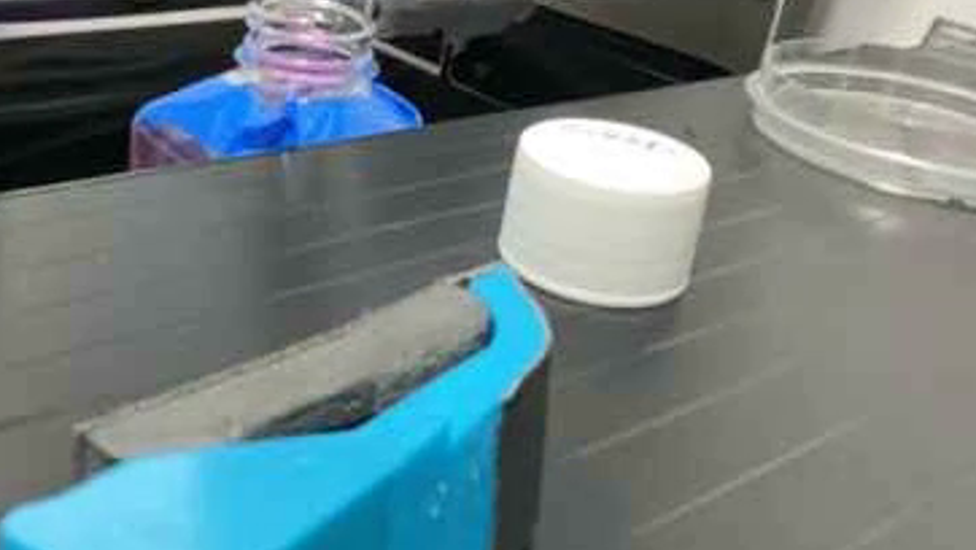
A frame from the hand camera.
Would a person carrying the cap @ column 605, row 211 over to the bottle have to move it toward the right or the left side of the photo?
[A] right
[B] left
B
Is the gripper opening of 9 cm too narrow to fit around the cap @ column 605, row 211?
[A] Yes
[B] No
B
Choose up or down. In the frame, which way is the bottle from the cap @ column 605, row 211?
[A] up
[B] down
A
